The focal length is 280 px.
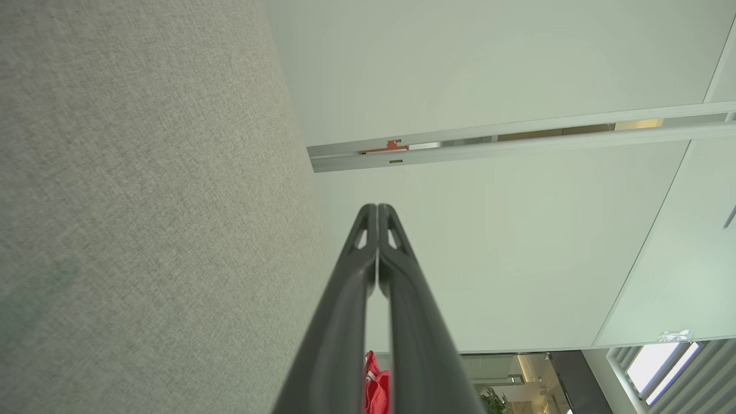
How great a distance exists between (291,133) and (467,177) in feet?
1.77

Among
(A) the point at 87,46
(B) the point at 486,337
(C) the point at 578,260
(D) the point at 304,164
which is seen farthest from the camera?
(B) the point at 486,337

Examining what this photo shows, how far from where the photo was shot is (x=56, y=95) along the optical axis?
0.12 metres

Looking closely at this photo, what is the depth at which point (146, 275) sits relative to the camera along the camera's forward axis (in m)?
0.15

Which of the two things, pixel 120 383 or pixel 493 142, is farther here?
pixel 493 142

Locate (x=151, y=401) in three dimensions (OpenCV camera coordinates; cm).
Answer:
(-12.3, 11.6, 15.3)

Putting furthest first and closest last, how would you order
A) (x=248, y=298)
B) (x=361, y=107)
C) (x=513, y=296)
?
(x=513, y=296) > (x=361, y=107) > (x=248, y=298)

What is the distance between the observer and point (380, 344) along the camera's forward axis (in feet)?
3.72

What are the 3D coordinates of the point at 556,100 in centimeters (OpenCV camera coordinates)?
(44.0, -22.8, 64.3)

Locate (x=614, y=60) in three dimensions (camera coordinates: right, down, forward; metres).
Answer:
(0.542, -0.302, 0.591)

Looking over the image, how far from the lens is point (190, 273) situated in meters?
0.18

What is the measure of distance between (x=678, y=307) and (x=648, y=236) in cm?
42.5

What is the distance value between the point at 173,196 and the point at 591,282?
1.19 meters

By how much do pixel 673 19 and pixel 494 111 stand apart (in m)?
0.39

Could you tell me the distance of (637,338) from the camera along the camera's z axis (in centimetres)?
105.5

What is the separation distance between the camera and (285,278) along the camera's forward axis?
1.013 feet

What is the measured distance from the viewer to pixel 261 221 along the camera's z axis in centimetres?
27.1

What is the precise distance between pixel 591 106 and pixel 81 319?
884 millimetres

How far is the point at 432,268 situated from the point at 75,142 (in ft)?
3.02

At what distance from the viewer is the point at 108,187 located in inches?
5.44

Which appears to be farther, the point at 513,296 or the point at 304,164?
the point at 513,296

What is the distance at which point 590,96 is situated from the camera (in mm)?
633
